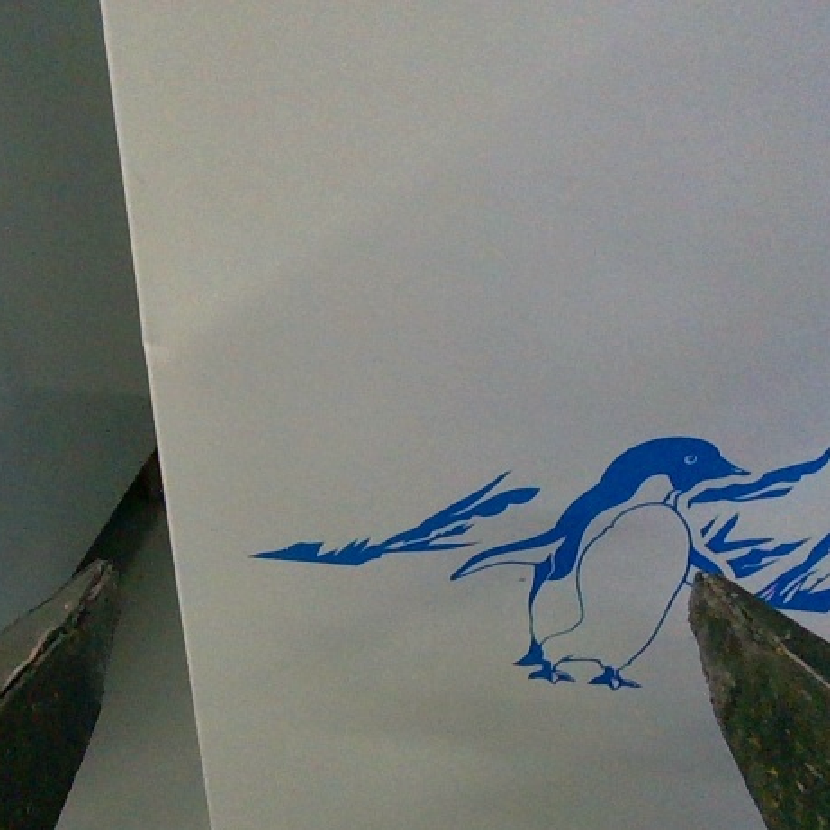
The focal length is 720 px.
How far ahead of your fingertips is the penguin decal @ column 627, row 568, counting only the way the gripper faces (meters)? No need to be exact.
0.14 meters

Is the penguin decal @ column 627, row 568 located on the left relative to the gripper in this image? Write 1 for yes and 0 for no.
0

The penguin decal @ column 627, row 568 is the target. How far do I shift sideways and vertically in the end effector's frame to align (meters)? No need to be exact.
right 0.10 meters, down 0.11 meters

